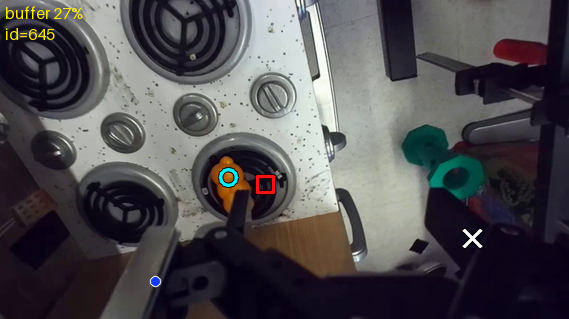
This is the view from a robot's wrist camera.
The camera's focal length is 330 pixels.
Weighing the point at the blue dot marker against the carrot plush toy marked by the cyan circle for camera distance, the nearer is the point at the blue dot marker.
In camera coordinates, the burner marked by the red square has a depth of 16.2 inches.
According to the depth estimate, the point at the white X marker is 4.9 inches from the camera.
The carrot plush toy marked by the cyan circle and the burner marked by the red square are 2.1 inches apart.
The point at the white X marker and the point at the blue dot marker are 4.4 inches apart.
